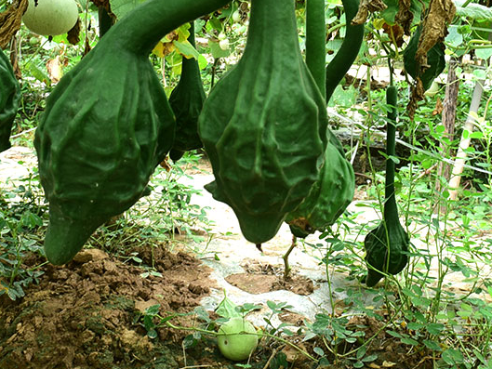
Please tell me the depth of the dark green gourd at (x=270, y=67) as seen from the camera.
About 94 cm
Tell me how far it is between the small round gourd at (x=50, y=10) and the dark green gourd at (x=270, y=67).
About 121 cm
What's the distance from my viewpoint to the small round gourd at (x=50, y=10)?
About 208 cm
